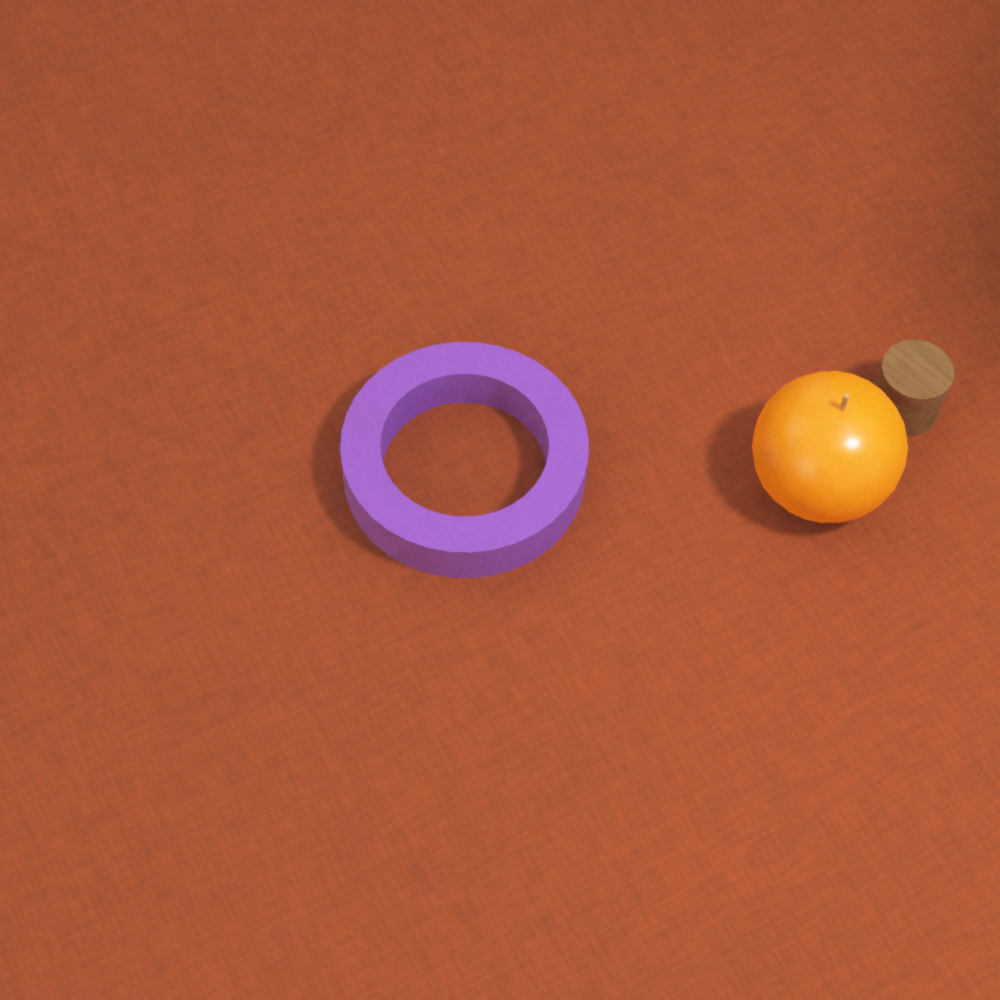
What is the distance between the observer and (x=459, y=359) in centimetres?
83.1

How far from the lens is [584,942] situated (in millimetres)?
718

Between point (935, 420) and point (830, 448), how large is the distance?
0.322ft

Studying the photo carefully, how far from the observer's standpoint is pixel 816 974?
0.71 m

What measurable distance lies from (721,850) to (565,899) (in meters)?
0.07

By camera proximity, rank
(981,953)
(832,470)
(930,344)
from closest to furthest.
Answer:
(981,953)
(832,470)
(930,344)

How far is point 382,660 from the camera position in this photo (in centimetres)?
77.9

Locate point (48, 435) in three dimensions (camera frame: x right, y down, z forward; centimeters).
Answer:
(-21.0, -3.0, 83.4)

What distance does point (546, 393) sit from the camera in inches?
32.38

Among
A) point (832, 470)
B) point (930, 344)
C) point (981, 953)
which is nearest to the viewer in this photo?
point (981, 953)

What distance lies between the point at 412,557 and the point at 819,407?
189 mm

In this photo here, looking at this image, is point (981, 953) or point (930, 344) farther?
point (930, 344)

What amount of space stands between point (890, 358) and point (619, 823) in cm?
25.2

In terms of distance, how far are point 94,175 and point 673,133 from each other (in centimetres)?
29.9

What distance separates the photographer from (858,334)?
87.2 cm

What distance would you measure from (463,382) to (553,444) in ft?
0.18

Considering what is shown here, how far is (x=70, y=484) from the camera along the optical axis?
821 mm

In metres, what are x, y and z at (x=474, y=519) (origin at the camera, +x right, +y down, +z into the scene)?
(-0.011, 0.009, 0.788)

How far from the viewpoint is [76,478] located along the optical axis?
2.698 feet

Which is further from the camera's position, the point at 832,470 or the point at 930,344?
the point at 930,344

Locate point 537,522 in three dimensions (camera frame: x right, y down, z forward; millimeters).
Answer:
(16, 10, 788)

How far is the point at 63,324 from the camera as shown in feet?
2.84

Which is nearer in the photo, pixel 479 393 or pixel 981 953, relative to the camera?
pixel 981 953
